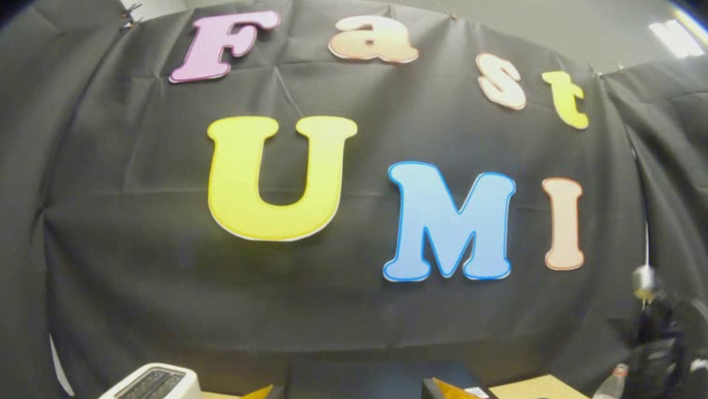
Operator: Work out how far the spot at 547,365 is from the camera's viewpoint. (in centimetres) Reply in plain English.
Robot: Looks like 66.3 centimetres.
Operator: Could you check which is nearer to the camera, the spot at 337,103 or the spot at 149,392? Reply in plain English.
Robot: The spot at 149,392 is in front.
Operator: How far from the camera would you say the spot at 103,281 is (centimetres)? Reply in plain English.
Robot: Roughly 54.5 centimetres.
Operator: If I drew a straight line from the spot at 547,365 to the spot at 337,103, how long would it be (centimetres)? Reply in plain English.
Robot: My estimate is 105.9 centimetres.
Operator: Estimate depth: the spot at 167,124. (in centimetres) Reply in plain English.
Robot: Maybe 65.0 centimetres.
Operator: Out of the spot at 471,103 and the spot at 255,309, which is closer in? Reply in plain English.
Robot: The spot at 255,309 is in front.
